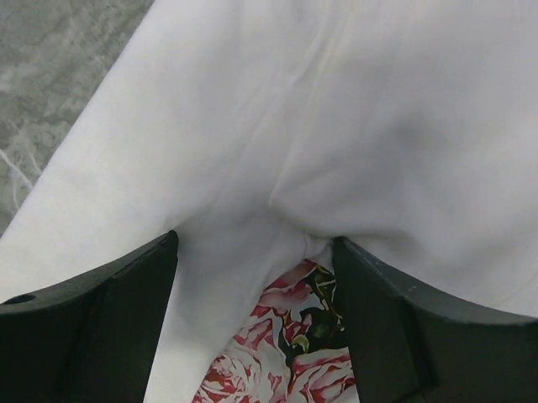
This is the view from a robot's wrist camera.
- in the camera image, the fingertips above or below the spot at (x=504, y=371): above
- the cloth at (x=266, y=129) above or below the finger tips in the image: above
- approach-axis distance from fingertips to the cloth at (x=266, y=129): 3.6 cm
